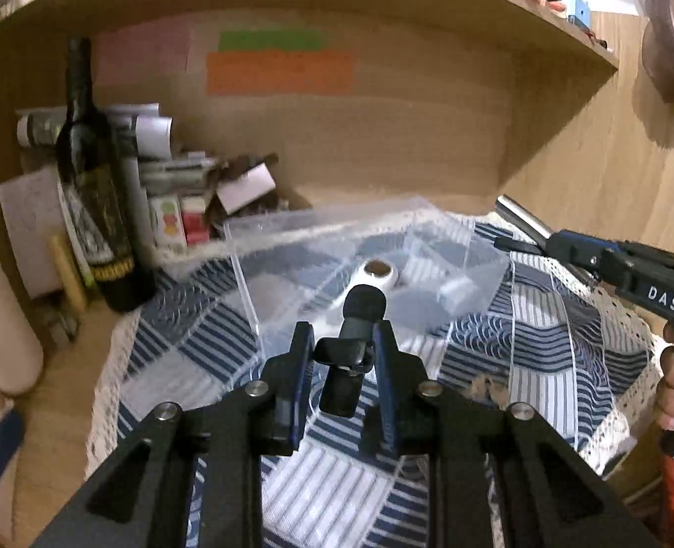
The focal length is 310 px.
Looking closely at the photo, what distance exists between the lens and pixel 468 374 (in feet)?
0.819

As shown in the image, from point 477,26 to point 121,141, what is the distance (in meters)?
0.455

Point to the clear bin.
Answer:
[369, 250]

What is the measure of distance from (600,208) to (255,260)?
484mm

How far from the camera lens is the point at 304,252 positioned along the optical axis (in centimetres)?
38.5

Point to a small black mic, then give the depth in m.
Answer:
(352, 331), 0.127 m

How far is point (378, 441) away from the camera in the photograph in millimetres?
198

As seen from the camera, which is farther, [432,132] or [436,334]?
[432,132]

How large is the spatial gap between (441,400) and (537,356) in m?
0.273

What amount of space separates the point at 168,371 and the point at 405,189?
0.439m

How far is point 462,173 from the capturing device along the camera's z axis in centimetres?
49.8

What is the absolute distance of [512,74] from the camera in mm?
392

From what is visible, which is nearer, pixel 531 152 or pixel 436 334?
pixel 436 334

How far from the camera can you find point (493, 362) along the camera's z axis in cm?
26.1

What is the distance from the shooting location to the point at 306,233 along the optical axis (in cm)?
37.2

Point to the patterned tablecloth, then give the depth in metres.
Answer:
(533,350), 0.271 metres

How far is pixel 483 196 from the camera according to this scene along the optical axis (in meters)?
0.536

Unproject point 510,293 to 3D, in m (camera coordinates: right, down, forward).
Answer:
(0.226, 0.029, 0.353)

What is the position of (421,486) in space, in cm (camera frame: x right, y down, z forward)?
(5.7, 14.8, 16.7)

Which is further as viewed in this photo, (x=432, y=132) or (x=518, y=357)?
(x=432, y=132)
